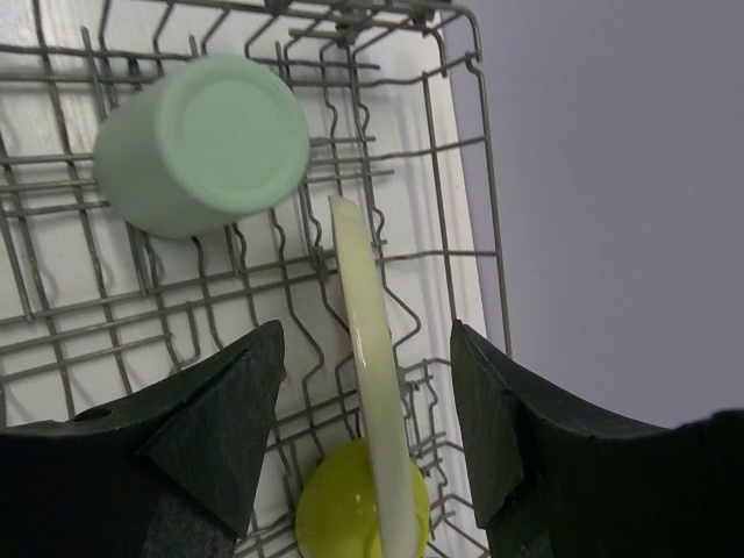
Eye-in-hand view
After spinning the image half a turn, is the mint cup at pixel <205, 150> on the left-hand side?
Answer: No
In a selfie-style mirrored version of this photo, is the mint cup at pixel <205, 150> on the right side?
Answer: Yes
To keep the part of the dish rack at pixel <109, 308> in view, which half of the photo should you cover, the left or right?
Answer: Right
